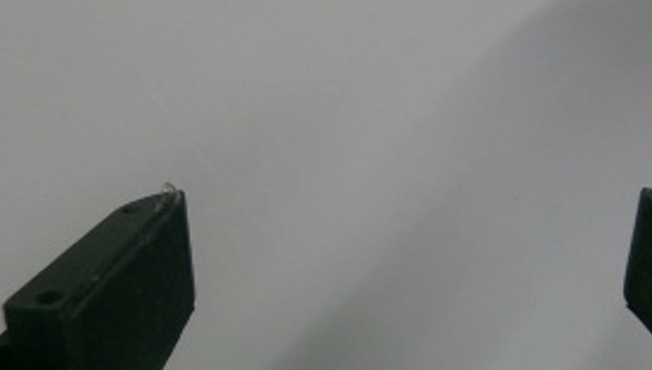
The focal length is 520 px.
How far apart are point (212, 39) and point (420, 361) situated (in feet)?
0.537

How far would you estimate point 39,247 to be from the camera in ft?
0.565

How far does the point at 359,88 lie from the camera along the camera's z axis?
0.211 m

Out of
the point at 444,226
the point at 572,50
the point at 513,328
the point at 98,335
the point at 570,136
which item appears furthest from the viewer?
the point at 572,50

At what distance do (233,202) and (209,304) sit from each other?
1.48 inches

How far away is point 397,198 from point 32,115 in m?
0.147

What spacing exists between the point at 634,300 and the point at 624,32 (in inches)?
7.16

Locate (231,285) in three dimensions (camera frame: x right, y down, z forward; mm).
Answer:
(-29, 31, 162)

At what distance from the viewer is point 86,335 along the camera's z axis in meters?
0.065

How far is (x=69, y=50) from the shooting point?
0.752 ft

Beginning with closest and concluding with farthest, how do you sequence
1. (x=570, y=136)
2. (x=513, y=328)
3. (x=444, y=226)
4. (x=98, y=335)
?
1. (x=98, y=335)
2. (x=513, y=328)
3. (x=444, y=226)
4. (x=570, y=136)

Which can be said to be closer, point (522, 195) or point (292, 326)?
point (292, 326)

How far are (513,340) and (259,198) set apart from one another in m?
0.094

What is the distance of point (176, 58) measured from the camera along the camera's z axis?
0.738 feet

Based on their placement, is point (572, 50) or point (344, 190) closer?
point (344, 190)

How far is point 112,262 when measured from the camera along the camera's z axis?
0.073 metres

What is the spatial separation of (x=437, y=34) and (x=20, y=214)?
0.180 meters

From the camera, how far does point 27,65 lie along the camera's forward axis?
224 mm

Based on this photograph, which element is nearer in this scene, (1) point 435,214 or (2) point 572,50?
(1) point 435,214

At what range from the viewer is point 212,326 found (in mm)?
155

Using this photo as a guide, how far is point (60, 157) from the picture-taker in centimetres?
19.4

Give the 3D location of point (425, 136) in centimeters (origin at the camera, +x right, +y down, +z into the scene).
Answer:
(3.8, -1.9, 19.5)

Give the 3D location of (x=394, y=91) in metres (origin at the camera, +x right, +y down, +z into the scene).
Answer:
(0.028, -0.038, 0.210)
